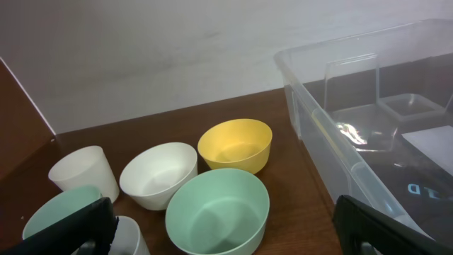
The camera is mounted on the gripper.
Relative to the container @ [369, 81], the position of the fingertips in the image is lower.
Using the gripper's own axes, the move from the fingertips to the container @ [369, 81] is 26.9 cm right, 3.9 cm down and 35.8 cm forward.
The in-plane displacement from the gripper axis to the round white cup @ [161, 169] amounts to 11.3 cm left and 16.5 cm down.
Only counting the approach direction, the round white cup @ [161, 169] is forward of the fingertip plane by 25.1 cm.
